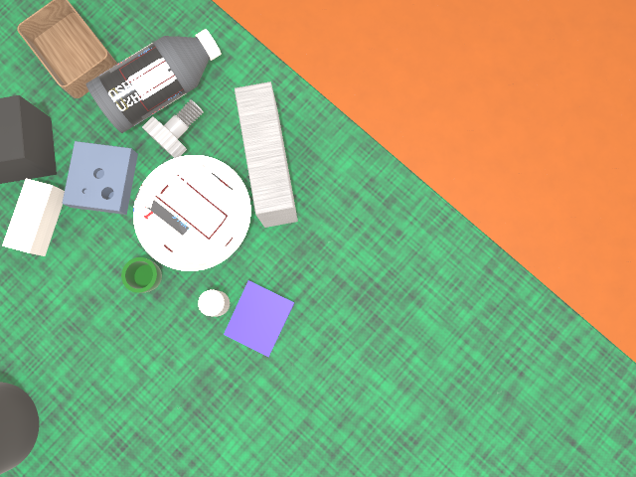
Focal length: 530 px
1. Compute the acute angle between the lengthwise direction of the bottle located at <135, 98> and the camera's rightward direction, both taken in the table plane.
34°.
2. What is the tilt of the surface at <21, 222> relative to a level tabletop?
0°.
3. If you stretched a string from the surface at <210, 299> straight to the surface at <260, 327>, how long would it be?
6 centimetres.
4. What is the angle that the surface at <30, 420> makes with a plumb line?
0°.
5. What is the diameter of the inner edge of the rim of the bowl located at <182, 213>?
12 centimetres.
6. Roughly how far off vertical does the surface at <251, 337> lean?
79°.
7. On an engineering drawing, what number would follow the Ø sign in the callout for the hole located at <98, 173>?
1 centimetre.
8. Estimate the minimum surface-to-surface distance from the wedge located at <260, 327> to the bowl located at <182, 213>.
4 centimetres.
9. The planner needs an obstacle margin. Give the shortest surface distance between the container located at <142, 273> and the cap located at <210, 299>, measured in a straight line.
5 centimetres.
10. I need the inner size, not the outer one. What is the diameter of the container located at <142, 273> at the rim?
3 centimetres.
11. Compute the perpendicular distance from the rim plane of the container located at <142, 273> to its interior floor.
2 centimetres.
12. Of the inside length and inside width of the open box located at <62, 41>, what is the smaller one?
6 centimetres.
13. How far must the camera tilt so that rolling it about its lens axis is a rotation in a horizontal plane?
8°.
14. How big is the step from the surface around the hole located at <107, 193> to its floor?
2 centimetres.
